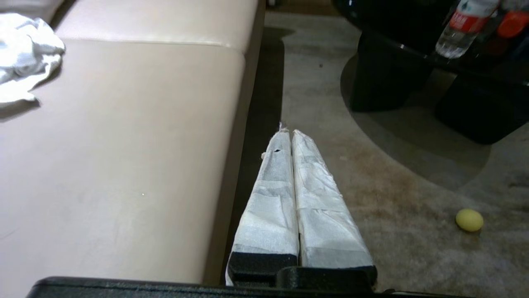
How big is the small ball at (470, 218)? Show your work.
True size ≈ 6.5 cm
Opposite edges: (464, 230), (474, 211)
Size in the image = √((474 − 464)² + (230 − 211)²) = 21 px
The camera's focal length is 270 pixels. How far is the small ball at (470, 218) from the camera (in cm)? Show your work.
Depth = focal length × true size ÷ size in the image = 270 × 6.5 ÷ 21 = 83.6 cm
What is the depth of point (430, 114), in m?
1.162
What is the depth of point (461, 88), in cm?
100.6
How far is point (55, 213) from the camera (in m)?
0.340
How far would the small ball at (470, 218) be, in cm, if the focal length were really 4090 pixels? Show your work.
Depth = focal length × true size ÷ size in the image = 4090 × 6.5 ÷ 21 = 1266.0 cm
